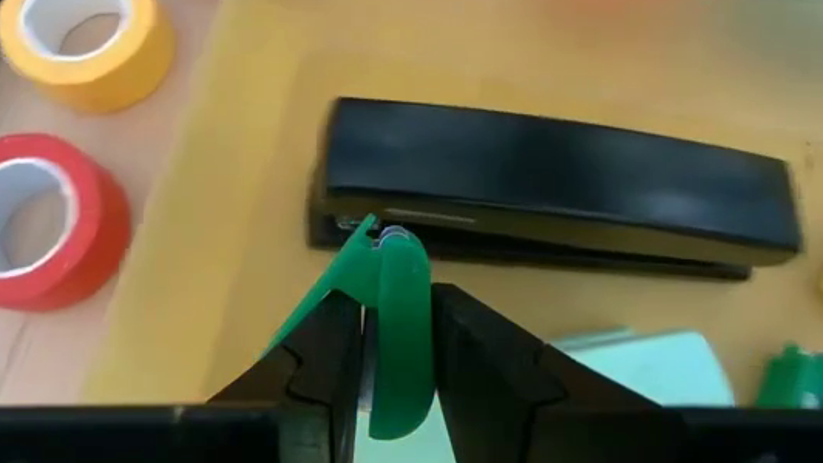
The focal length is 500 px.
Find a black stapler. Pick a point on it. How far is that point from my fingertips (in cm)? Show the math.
Where the fingertips would meet: pixel (391, 298), depth ≈ 11.0 cm
Black stapler: pixel (550, 198), depth ≈ 12.9 cm
Ahead = object depth − fingertip depth = 12.9 − 11.0 = 1.9 cm
Right of the fingertips ≈ 4.3 cm
Down from the fingertips ≈ -2.2 cm
Distance = √(ahead² + right² + down²) = √(1.9² + 4.3² + (-2.2)²) = 5.2 cm
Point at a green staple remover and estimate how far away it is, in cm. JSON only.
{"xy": [391, 332], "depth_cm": 9.4}
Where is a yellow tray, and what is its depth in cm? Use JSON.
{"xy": [264, 159], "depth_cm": 17.9}
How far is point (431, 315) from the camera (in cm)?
9.8
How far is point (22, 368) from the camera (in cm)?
17.1
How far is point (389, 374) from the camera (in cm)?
9.4
